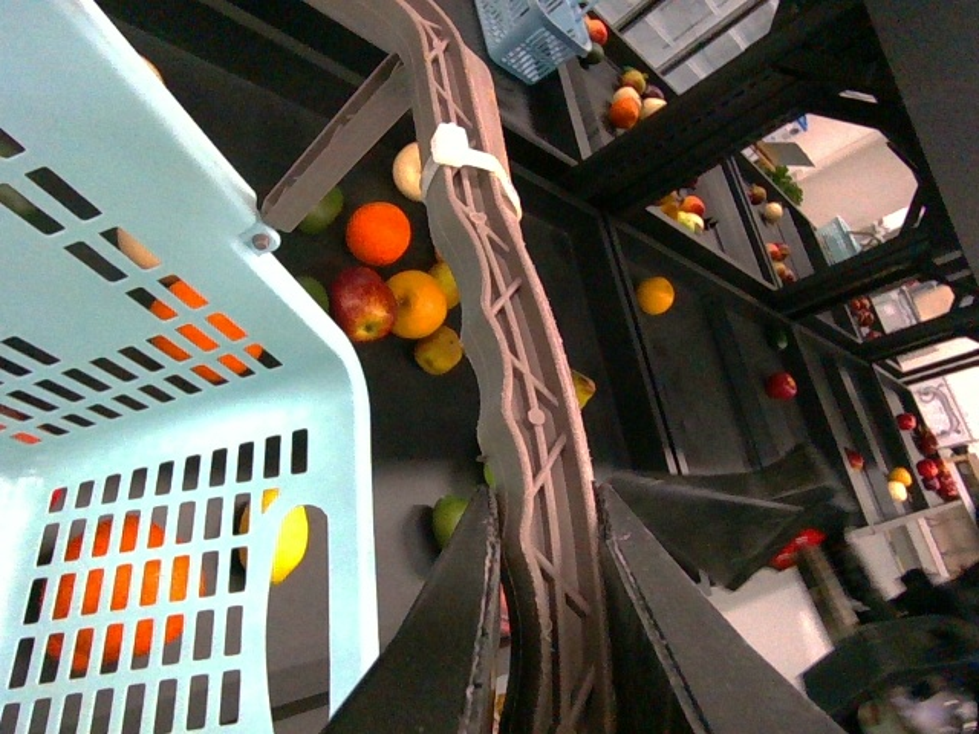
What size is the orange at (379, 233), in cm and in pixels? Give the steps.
Physical size ≈ 7.7 cm
Opposite edges: (346, 233), (410, 233)
Size in pixels = 410 - 346 = 64 px
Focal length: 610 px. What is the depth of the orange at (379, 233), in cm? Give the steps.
Depth = focal length · physical size / size in pixels = 610 · 7.7 / 64 = 73.4 cm
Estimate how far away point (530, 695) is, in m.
0.08
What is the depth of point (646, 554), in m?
0.08
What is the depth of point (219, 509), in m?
0.30
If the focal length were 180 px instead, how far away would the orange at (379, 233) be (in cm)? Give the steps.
Depth = focal length · physical size / size in pixels = 180 · 7.7 / 64 = 21.7 cm
